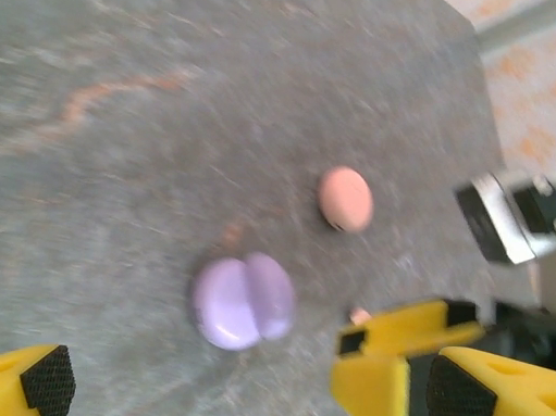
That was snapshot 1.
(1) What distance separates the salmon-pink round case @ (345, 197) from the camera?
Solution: 32.4 centimeters.
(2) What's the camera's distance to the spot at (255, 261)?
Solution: 24.6 centimeters.
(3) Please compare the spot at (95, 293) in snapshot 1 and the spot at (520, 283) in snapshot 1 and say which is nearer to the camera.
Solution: The spot at (95, 293) in snapshot 1.
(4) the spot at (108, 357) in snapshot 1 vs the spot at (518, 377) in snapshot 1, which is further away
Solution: The spot at (108, 357) in snapshot 1.
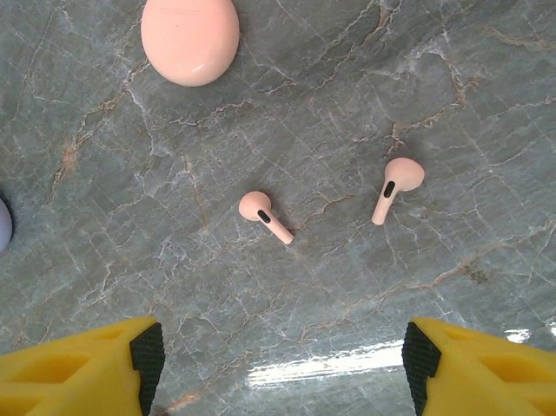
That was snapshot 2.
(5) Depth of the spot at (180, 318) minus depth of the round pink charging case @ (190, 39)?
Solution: 4.9 centimeters.
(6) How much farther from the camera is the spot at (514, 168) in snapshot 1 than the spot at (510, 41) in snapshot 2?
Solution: 59.3 centimeters.
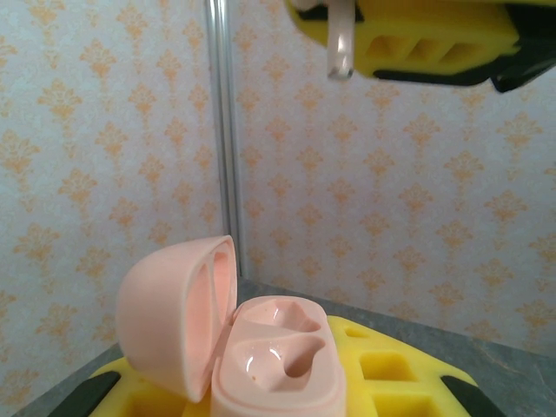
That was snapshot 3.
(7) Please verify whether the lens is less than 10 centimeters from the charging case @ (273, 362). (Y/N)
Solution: Y.
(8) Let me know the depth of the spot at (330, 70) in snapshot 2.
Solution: 15.9 centimeters.
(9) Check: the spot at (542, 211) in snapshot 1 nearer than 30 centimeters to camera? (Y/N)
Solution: Y.
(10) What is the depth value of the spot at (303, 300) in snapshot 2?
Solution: 17.9 centimeters.
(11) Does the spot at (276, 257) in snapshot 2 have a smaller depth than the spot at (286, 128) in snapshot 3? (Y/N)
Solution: Y.
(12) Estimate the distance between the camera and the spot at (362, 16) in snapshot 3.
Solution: 8.3 centimeters.
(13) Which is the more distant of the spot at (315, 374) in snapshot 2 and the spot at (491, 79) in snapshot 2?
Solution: The spot at (315, 374) in snapshot 2.
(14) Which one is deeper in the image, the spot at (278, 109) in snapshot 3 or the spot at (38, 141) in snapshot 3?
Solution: The spot at (278, 109) in snapshot 3.
